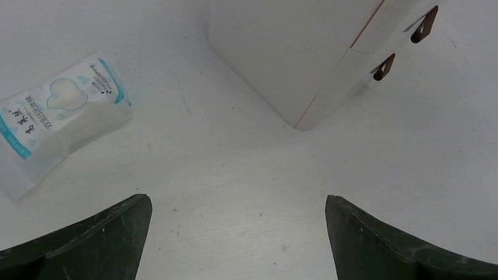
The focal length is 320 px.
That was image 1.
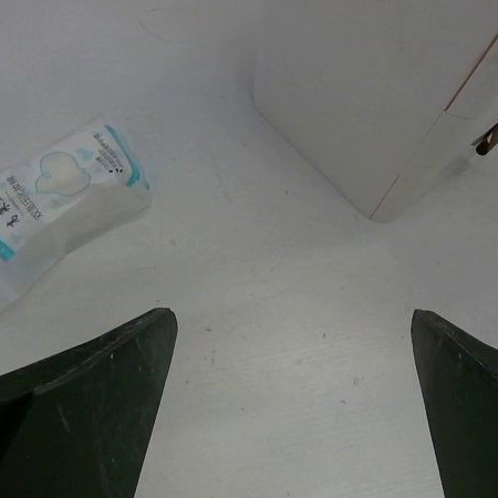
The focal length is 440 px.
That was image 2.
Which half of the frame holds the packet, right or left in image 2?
Left
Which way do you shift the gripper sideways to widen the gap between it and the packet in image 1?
Right
